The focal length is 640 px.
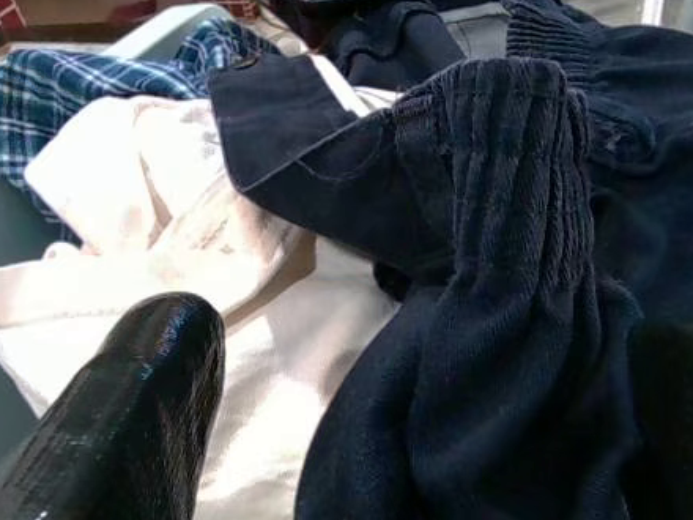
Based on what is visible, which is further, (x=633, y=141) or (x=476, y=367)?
(x=633, y=141)

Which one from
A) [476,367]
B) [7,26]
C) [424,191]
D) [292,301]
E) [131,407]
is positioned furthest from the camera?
[7,26]

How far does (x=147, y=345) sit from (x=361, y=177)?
7.8cm

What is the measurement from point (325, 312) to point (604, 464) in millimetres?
97

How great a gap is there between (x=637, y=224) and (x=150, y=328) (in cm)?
10.5

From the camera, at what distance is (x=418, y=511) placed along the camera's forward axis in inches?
3.53

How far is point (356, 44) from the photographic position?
247 millimetres

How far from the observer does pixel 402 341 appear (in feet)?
0.33

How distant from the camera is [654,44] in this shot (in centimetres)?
20.7

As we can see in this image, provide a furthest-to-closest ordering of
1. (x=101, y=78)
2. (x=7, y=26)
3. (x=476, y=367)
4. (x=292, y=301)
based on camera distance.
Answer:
(x=7, y=26) → (x=101, y=78) → (x=292, y=301) → (x=476, y=367)

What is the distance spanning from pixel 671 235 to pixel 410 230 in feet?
0.18

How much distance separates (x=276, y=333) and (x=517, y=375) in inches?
3.62

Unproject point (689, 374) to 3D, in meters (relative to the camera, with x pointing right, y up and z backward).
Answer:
(0.045, -0.015, -0.081)

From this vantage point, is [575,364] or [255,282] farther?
[255,282]

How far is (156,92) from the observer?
27.6 centimetres

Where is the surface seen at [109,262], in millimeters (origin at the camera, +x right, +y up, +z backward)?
(-70, -1, -195)

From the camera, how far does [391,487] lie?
0.295 feet

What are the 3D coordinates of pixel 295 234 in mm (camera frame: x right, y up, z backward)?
(-14, 7, -181)

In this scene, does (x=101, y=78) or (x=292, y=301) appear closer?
(x=292, y=301)

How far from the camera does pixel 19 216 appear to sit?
0.30 metres

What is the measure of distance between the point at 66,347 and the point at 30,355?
0.57 inches

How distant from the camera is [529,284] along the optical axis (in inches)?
3.78

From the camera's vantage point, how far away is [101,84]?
281mm
